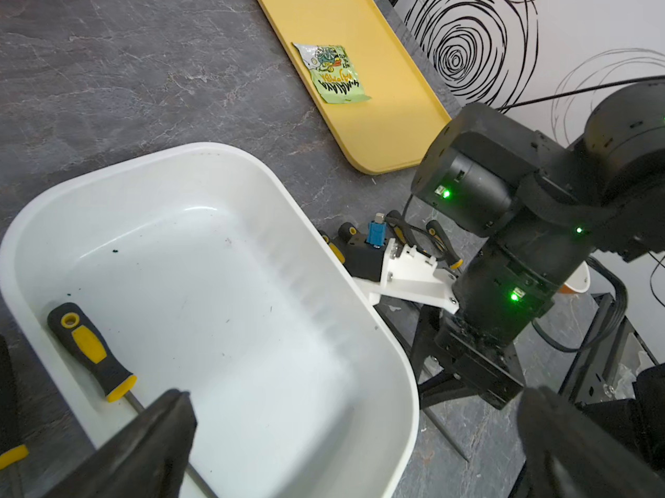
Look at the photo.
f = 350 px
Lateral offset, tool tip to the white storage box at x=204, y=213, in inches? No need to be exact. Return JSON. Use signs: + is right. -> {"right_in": -5}
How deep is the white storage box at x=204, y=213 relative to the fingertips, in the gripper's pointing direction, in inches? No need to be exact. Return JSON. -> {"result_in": 8}
